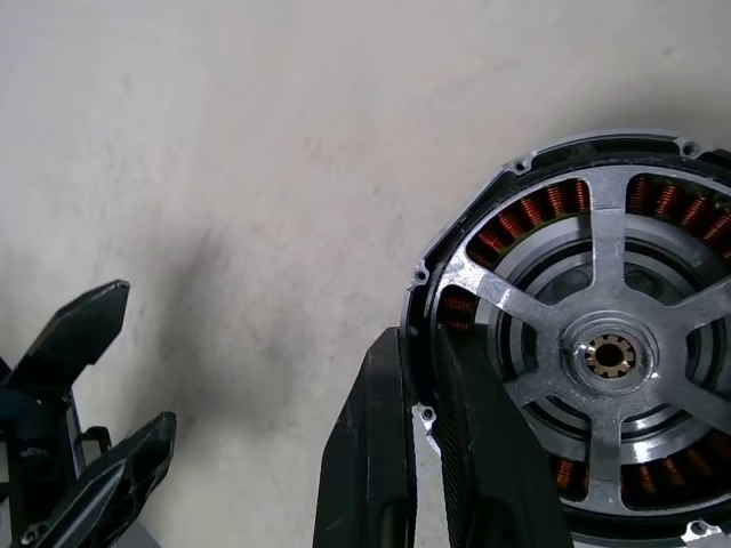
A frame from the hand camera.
1. In this picture, how far from the camera is the spot at (x=481, y=198) (cm)? Just the number.
9.3
2. Is the spot at (x=143, y=163) nearer to the camera than the spot at (x=536, y=426), or the other way round?
spot at (x=536, y=426)
3. Identify the one closer to the camera: the spot at (x=308, y=172) or the motor housing at (x=457, y=309).
motor housing at (x=457, y=309)
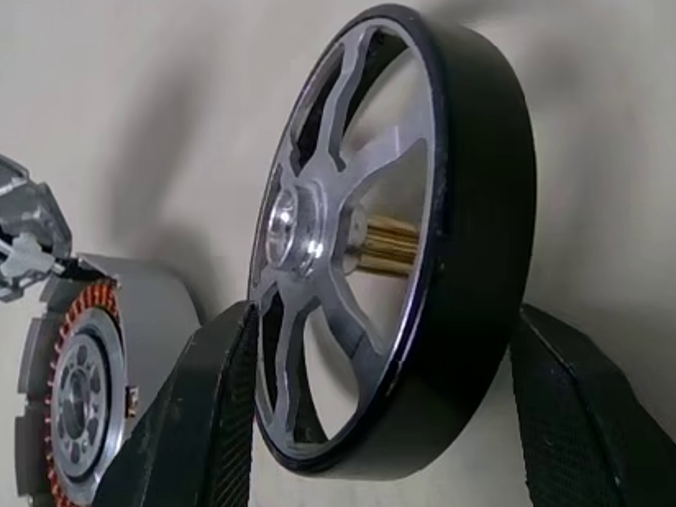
4. In this picture, how far from the camera is the rotor at (x=461, y=182) (cm)? Just the number.
7.7
5. Is the spot at (x=266, y=215) nearer to the camera than the spot at (x=497, y=110), or the other way round?
spot at (x=497, y=110)
6. Identify the one closer to the camera: the spot at (x=204, y=256) or the spot at (x=625, y=230).
spot at (x=625, y=230)
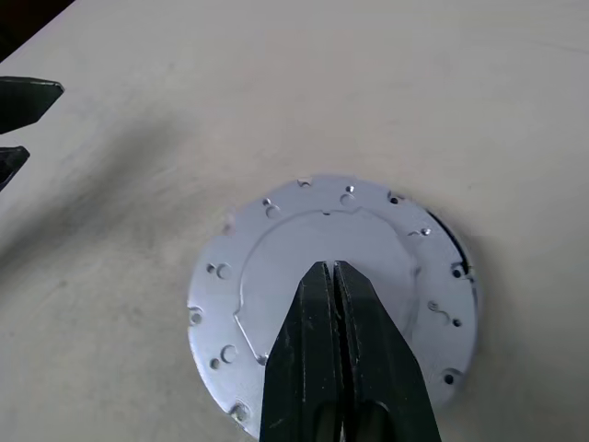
7. In this picture, how far from the camera is the lid at (x=277, y=277) (cm)? Just the number.
11.4
8. Is the spot at (x=80, y=285) nearer to the camera than the spot at (x=428, y=235), or the other way round?
spot at (x=428, y=235)
9. Identify the one closer to the camera: the spot at (x=232, y=374) or the spot at (x=452, y=195).
spot at (x=232, y=374)
